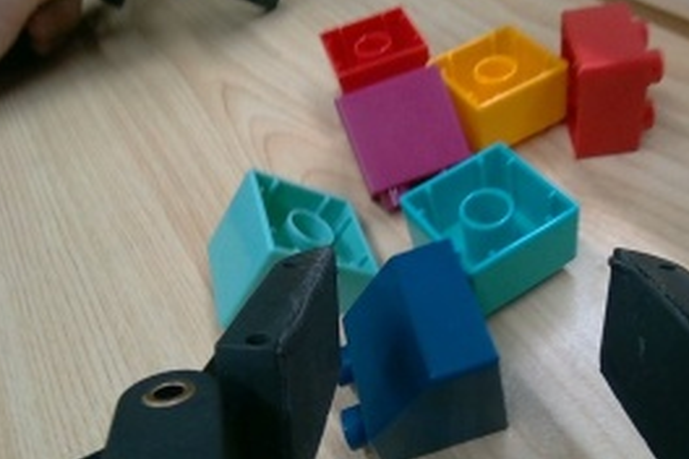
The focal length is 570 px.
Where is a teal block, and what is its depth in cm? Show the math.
Pixel: (491, 207)
Edge pixels: (445, 172), (549, 276)
Size in the image = sqrt((549 - 445)**2 + (276 - 172)**2) = 147 px
Physical size ~ 3.7 cm
Depth = focal length * physical size / size in the image = 570 * 3.7 / 147 = 14.3 cm
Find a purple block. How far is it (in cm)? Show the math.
Pixel: (403, 126)
Edge pixels: (357, 156), (458, 118)
Size in the image = sqrt((458 - 357)**2 + (156 - 118)**2) = 108 px
Physical size ~ 3.0 cm
Depth = focal length * physical size / size in the image = 570 * 3.0 / 108 = 15.8 cm
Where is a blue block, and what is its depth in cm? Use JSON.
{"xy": [421, 369], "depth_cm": 10.3}
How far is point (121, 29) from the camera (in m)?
0.286
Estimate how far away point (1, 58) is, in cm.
27.4
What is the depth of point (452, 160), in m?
0.162
